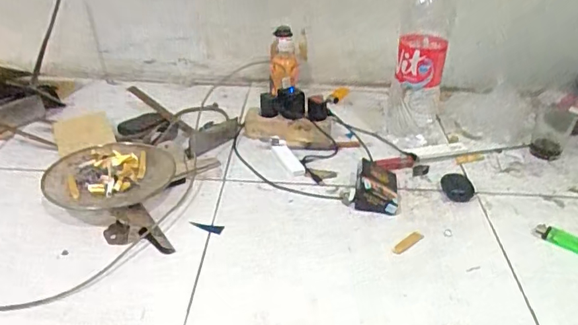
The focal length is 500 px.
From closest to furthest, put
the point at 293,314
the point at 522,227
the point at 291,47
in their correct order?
1. the point at 293,314
2. the point at 522,227
3. the point at 291,47

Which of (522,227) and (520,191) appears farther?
(520,191)

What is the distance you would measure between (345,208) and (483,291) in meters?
0.227

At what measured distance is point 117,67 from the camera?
3.732ft

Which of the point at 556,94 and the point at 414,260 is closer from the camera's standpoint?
the point at 414,260

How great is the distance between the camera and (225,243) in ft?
2.228

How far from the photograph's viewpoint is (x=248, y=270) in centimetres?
63.2

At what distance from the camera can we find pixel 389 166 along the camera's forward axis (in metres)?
0.828

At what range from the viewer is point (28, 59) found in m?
1.059

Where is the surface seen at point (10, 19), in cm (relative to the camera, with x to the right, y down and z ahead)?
(-57.3, -29.4, 102.0)

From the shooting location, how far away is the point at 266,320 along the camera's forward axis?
0.566m

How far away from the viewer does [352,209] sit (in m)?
0.746

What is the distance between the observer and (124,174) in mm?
736

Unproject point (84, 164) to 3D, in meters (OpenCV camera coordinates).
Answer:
(-0.309, 0.004, 0.752)

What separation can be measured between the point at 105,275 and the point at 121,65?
2.076ft

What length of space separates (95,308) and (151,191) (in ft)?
0.579

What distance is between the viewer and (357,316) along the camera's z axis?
1.856 feet

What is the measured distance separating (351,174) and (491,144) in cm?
29.6

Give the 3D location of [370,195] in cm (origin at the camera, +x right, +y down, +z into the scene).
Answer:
(11.8, 4.7, 72.0)

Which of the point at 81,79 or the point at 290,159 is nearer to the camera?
the point at 290,159

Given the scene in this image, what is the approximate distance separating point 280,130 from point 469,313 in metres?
0.462

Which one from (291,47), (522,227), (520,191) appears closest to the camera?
(522,227)
